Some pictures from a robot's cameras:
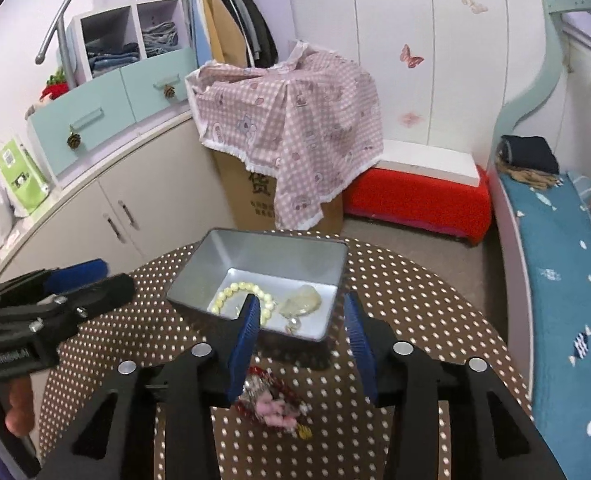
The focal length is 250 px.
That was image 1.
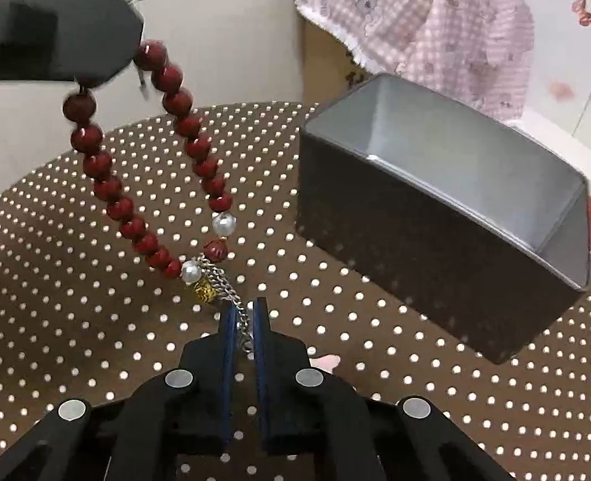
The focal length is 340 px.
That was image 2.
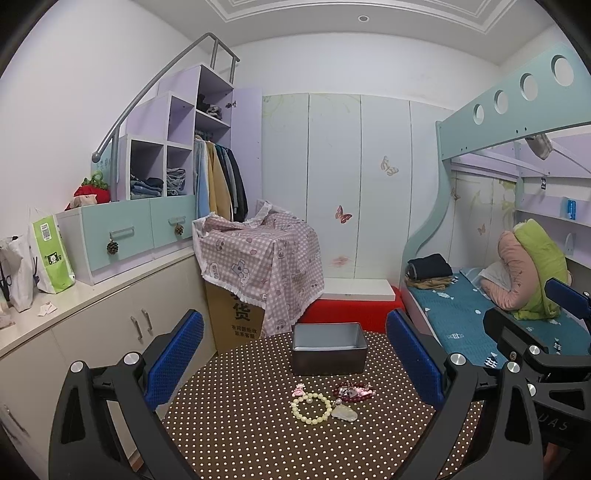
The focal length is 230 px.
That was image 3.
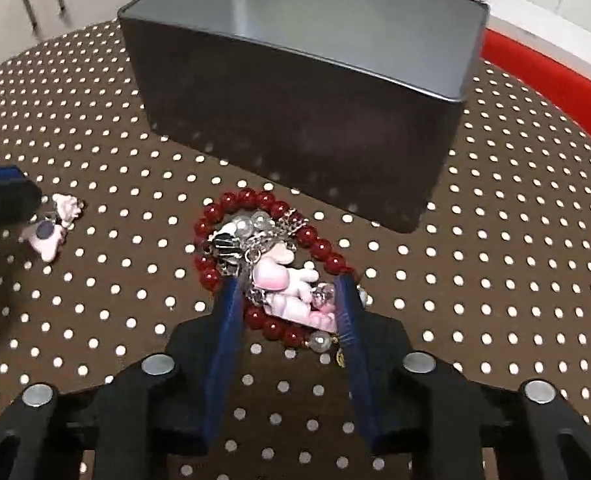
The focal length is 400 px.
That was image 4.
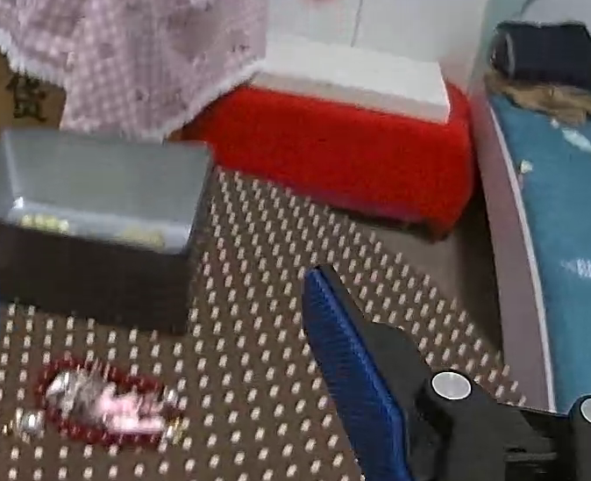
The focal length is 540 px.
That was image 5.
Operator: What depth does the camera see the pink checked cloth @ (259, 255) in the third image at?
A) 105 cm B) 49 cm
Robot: A
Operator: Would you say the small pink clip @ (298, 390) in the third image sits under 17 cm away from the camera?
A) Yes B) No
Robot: B
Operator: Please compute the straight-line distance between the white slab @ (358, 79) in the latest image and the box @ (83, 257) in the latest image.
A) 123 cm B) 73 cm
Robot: A
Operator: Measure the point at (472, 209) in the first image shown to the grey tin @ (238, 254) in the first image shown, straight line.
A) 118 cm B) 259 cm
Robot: A
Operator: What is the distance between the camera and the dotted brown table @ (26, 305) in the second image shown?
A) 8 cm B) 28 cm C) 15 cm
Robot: C
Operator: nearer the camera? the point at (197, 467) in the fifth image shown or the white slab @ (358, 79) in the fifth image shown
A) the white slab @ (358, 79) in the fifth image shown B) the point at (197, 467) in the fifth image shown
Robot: B
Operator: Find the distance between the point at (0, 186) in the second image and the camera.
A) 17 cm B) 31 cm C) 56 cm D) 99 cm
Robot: C
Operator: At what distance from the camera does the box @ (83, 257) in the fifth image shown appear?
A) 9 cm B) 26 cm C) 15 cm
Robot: B
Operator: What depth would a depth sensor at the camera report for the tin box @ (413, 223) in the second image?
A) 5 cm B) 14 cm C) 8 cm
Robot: B
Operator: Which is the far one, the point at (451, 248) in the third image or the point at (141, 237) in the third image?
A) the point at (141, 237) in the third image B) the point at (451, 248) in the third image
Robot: B
